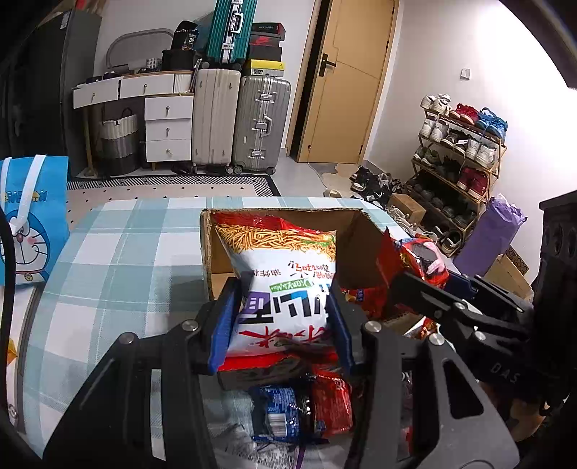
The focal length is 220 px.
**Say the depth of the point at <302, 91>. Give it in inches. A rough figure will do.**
Roughly 73 in from the viewpoint.

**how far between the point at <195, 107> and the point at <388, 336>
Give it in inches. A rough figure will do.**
63 in or so.

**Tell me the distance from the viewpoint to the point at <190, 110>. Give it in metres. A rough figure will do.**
The depth is 1.27 m.

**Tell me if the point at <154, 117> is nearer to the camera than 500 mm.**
No

